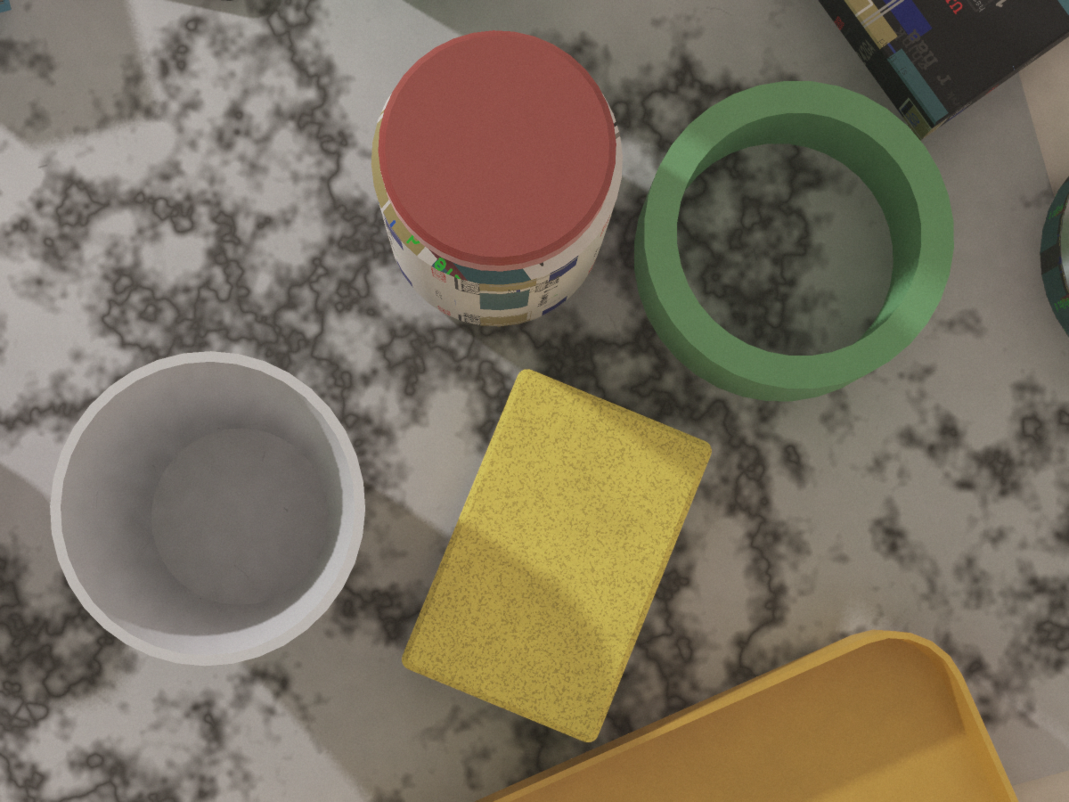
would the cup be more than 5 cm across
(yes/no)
Yes
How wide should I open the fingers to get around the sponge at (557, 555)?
6.5 cm
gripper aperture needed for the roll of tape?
10.2 cm
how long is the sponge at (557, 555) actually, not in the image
10.0 cm
